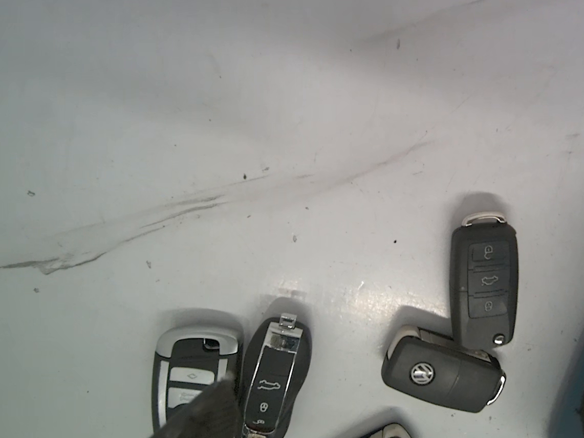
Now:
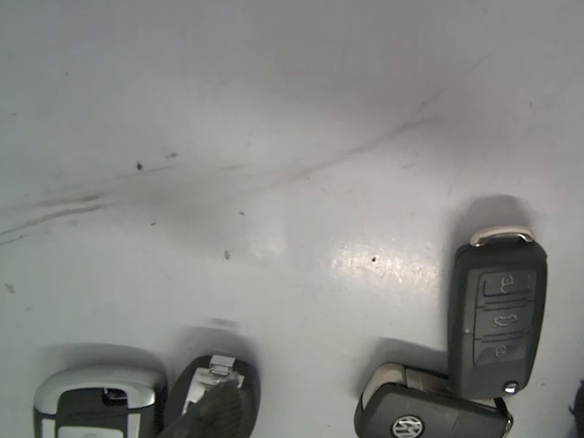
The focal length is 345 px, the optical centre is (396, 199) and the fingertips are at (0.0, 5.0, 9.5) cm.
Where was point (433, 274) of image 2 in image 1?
[437, 252]
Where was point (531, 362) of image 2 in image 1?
[513, 318]
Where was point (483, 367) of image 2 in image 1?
[476, 320]
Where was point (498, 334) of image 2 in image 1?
[485, 292]
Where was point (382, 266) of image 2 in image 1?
[400, 247]
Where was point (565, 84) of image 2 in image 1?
[518, 116]
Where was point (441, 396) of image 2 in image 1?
[448, 349]
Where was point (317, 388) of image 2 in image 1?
[352, 349]
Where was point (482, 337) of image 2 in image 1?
[474, 294]
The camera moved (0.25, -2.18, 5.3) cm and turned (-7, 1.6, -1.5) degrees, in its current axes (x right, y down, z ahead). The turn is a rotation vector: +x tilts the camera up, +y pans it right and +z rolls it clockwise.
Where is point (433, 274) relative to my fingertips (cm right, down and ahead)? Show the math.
In image 1: (437, 252)
Lens distortion: small
Corrected for the turn = (437, 252) rotated by (7, -1.6, 1.5) degrees = (426, 210)
Shift in y = 210 - 274 = -64 px
Pixels from centre = 210 - 199 = 11 px
Depth = (focal length × move down - pixels from centre × move ahead) / shift = (345 × (-2.18) - 11 × 5.3) / (-64) = (-752.1 - 58.3) / (-64) = -810.4 / (-64) = 12.7 cm
Right of the camera ≈ 1.4 cm
Down from the camera ≈ 2.6 cm
From the fingertips = (right, down, depth) - fingertips = (1.4, 2.6, 12.7) - (0.0, 5.0, 9.5) = (1.4, -2.4, 3.2) cm
Between the fingers? no
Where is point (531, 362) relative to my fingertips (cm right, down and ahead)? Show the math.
In image 1: (513, 318)
Lens distortion: small
Corrected for the turn = (513, 318) rotated by (7, -1.6, 1.5) degrees = (496, 274)
Shift in y = 274 - 362 = -88 px
Pixels from centre = 274 - 199 = 75 px
Depth = (focal length × move down - pixels from centre × move ahead) / shift = (345 × (-2.18) - 75 × 5.3) / (-88) = (-752.1 - 397.5) / (-88) = -1149.6 / (-88) = 13.1 cm
Right of the camera ≈ 5.1 cm
Down from the camera ≈ 5.8 cm
From the fingertips = (right, down, depth) - fingertips = (5.1, 5.8, 13.1) - (0.0, 5.0, 9.5) = (5.1, 0.8, 3.6) cm
Between the fingers? no
